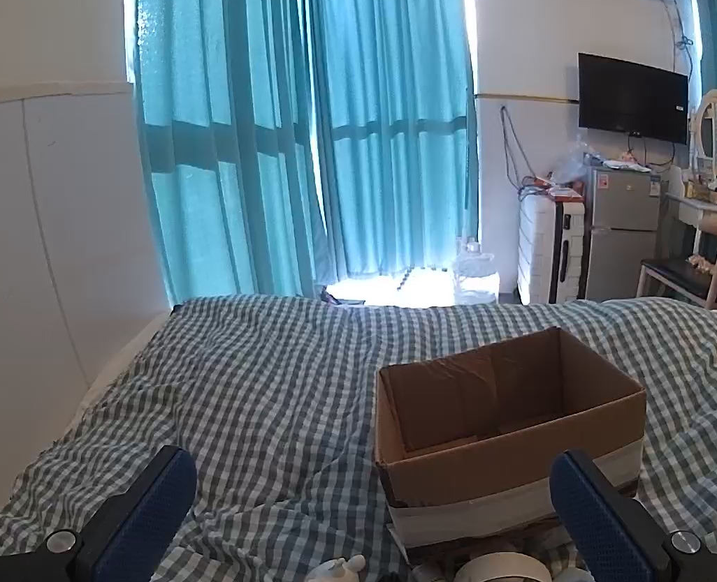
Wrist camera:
1. Along the viewing direction, how far away is pixel (425, 71)? Roughly is fine.
2.2m
2. how far apart pixel (358, 187) and pixel (446, 27)
Roughly is fine.
1.1m
3. By how much does the camera's distance to pixel (454, 205) exceed its distance to the bed seen at (263, 380)? Roughly is fine.
1.9m
